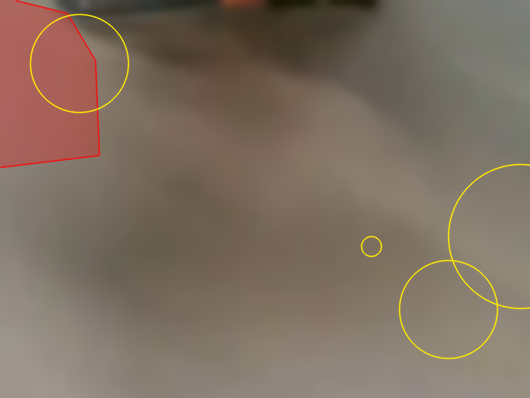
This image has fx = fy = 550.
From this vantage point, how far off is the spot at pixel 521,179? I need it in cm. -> Depth: 16.9 centimeters.
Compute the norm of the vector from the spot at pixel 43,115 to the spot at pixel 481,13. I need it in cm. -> They're about 16.1 centimeters apart.
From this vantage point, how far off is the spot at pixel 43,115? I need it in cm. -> Roughly 17.0 centimeters.
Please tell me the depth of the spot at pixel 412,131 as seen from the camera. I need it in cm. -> The spot at pixel 412,131 sits about 17.5 centimeters away.
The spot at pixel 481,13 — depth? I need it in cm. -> About 19.9 centimeters from the camera.
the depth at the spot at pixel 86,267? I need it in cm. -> Somewhere near 15.1 centimeters.
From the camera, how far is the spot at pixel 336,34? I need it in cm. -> The spot at pixel 336,34 sits about 19.0 centimeters away.
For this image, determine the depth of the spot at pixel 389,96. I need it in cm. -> I'd say 18.0 centimeters.
